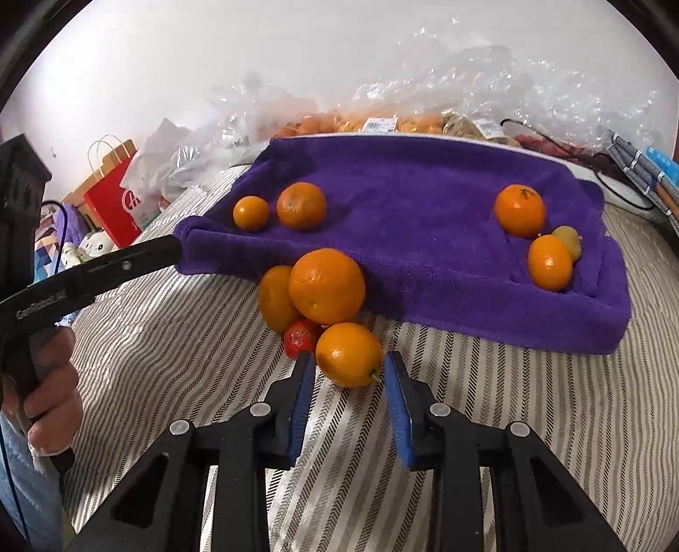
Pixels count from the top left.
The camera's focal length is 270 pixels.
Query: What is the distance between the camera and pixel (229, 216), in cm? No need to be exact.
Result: 24 cm
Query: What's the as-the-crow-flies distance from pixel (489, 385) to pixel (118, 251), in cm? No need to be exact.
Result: 22 cm
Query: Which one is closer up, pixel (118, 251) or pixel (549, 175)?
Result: pixel (118, 251)
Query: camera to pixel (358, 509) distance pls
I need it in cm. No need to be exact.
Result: 9 cm
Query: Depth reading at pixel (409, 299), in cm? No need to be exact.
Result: 14 cm
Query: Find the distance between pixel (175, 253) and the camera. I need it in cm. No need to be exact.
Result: 14 cm
